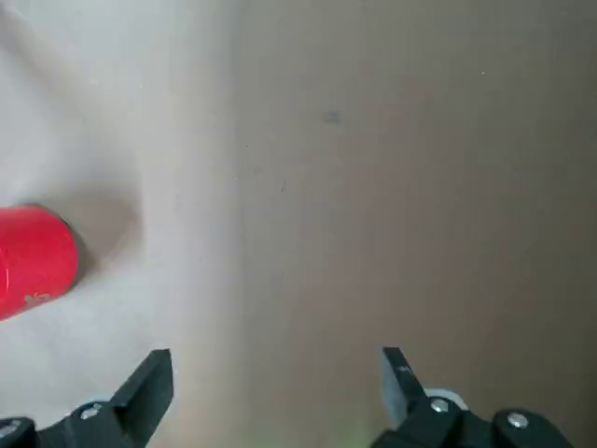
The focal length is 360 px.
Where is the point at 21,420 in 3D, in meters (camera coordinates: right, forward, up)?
(-0.096, 0.124, -0.067)

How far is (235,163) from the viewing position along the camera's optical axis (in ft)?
2.131

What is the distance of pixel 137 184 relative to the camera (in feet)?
2.147

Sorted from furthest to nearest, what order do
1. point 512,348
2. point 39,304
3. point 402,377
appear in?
point 512,348 → point 39,304 → point 402,377

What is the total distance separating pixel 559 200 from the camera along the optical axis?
0.650m

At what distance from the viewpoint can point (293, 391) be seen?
68.7cm

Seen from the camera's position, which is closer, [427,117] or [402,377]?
[402,377]

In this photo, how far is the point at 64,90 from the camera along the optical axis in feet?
2.101

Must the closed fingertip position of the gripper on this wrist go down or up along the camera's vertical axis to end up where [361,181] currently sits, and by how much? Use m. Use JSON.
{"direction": "up", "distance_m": 0.134}

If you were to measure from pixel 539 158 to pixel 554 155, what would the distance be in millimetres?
27

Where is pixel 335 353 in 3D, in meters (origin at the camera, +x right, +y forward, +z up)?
(0.067, 0.680, -0.241)

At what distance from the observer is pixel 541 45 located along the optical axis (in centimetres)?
62.6

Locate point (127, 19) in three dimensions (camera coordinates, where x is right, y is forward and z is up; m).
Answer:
(-0.303, 0.628, 0.362)

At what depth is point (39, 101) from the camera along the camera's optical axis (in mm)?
643

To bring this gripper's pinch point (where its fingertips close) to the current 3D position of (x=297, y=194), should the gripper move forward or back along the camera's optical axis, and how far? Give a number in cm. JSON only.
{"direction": "forward", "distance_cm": 49.8}

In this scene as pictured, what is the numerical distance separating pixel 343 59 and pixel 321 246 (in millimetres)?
334

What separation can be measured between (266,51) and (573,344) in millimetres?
782

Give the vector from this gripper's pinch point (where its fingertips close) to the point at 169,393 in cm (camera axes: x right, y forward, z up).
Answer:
(-4.2, -1.7, -1.0)

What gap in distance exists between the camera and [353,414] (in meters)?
0.690

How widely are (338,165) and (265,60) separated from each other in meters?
0.225

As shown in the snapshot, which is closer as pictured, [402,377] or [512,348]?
[402,377]

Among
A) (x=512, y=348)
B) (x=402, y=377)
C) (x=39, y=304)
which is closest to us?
(x=402, y=377)

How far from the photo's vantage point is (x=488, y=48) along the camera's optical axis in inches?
24.67

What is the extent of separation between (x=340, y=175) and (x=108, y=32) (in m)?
0.480

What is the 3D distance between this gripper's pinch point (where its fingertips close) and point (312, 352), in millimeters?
557

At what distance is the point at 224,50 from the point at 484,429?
672 millimetres

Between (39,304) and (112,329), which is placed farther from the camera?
(112,329)
